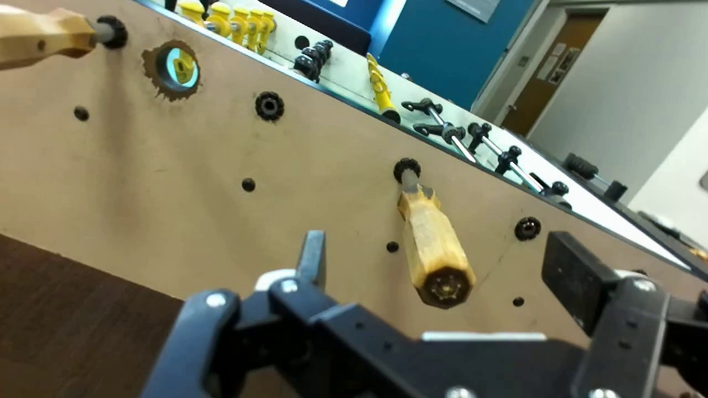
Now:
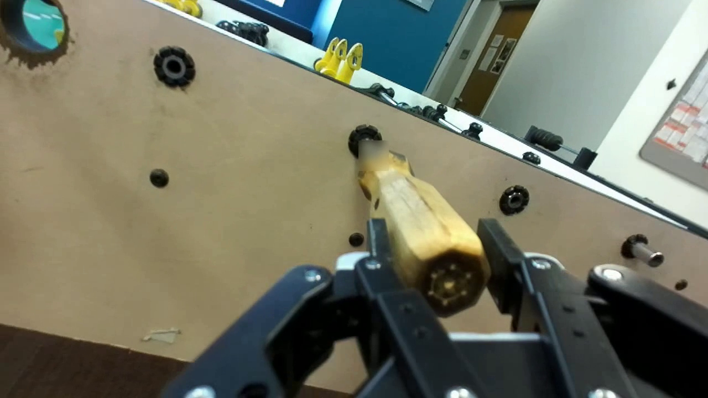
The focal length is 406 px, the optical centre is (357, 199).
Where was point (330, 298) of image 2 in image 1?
on the gripper
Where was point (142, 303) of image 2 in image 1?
[223, 277]
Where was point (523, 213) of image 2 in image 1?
[535, 240]
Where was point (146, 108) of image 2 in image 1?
[246, 134]
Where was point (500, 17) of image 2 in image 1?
[565, 25]
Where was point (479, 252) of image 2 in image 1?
[467, 270]
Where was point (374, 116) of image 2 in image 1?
[416, 151]
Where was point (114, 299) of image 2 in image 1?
[203, 271]
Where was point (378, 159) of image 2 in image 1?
[412, 191]
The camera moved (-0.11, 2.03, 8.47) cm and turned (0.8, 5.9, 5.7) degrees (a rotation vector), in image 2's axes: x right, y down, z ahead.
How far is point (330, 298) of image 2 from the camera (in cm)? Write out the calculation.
In image 1: it moves with the camera, so can't triangulate
Depth ≈ 11.7 cm
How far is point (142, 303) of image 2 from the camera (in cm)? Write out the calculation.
In image 1: (223, 277)
Lens distortion: small
Corrected for the turn = (223, 277) rotated by (-0.8, -5.9, -5.7) degrees = (184, 302)
Parallax in x = 184 - 142 = 42 px
Pixels from centre = 184 - 357 = -173 px
Depth = (focal length · move right - pixels from centre · move ahead) / parallax = (406 · (-0.11) - (-173) · 8.47) / 42 = (-44.66 - (-1465.31)) / 42 = 1420.65 / 42 = 33.8 cm
